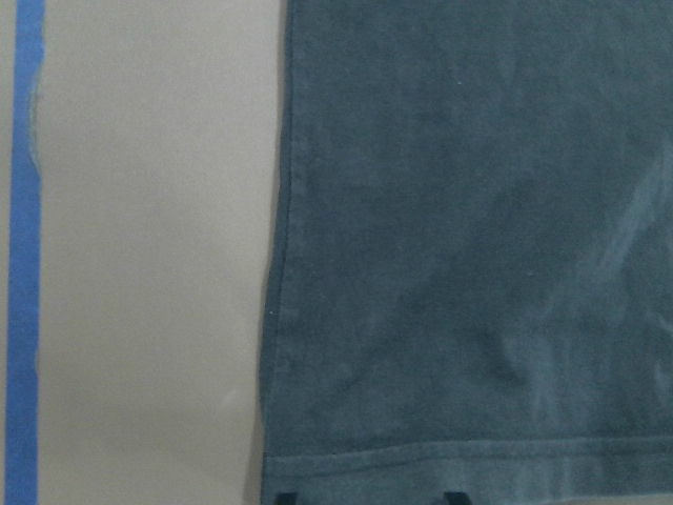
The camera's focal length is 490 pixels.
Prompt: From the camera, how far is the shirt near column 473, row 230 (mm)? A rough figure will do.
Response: 200 millimetres.

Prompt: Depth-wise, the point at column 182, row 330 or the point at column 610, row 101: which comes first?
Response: The point at column 182, row 330.

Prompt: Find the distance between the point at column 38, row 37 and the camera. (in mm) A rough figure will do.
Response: 179 millimetres.

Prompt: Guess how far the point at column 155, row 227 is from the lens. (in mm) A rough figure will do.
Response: 178 millimetres.

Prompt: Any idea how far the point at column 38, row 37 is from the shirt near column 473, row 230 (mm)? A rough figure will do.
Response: 181 millimetres.

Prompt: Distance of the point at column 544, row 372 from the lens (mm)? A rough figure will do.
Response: 197 millimetres.

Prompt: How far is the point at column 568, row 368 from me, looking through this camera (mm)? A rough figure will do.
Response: 199 millimetres.

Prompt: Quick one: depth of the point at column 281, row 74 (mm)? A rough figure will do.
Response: 195 millimetres.

